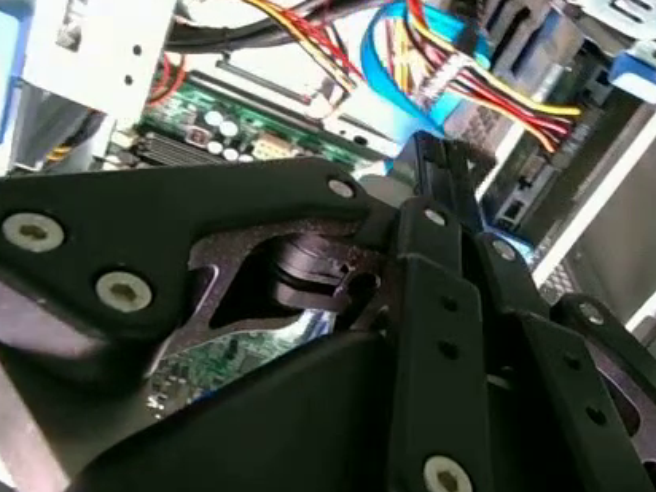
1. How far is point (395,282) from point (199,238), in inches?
1.2 in
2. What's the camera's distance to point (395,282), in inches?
3.8 in
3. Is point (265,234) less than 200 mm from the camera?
Yes
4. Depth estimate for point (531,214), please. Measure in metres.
0.222 m
